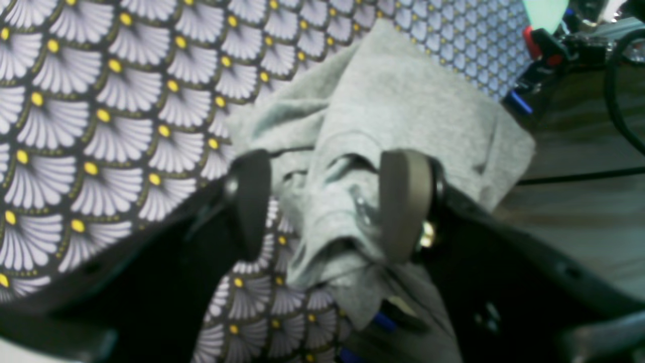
Q1. Which sits further from the lens, the T-shirt at pixel (352, 201) or point (473, 14)? Answer in a sentence.
A1. From the camera's viewpoint, the farther of point (473, 14) and the T-shirt at pixel (352, 201) is point (473, 14).

Q2. Do you think point (463, 139) or point (177, 115) is closer to the camera? Answer in a sentence.
A2. Weighing point (463, 139) against point (177, 115) for camera distance, the nearer is point (177, 115).

Q3. So how far away from us is point (158, 131) in this picture? Tell me briefly.
A3. Point (158, 131) is at a depth of 15.4 centimeters.

Q4. How far does the camera sit from point (417, 89)? Tell me briefly.
A4. In camera coordinates, point (417, 89) has a depth of 19.4 centimeters.

Q5. quick check: point (93, 157) or point (482, 192) closer to cam? Answer in a sentence.
A5. Of point (93, 157) and point (482, 192), nearest the camera position is point (93, 157).

Q6. Give an estimate of the distance between point (417, 89) and point (463, 139). Tell me briefly.
A6. The distance from point (417, 89) to point (463, 139) is 4.8 centimeters.

